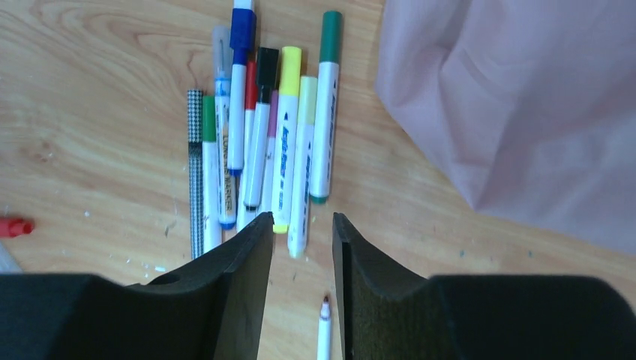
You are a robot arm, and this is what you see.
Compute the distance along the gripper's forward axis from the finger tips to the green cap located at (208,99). 0.095 m
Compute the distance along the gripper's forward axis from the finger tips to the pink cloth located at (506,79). 0.078 m
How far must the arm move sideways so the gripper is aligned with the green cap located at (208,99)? 0.064 m to the left
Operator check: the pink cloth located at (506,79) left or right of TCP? right
